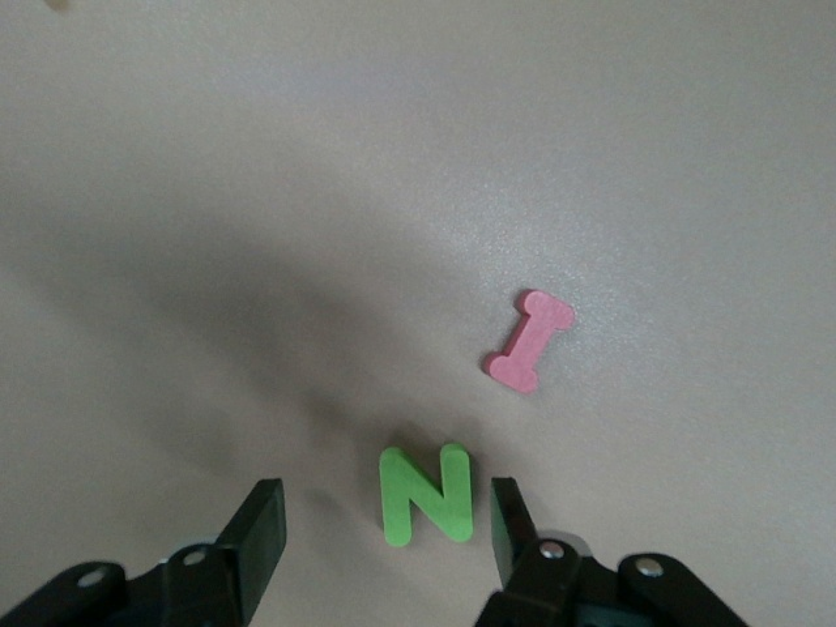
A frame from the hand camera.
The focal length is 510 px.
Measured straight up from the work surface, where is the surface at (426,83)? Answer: Roughly 0 millimeters
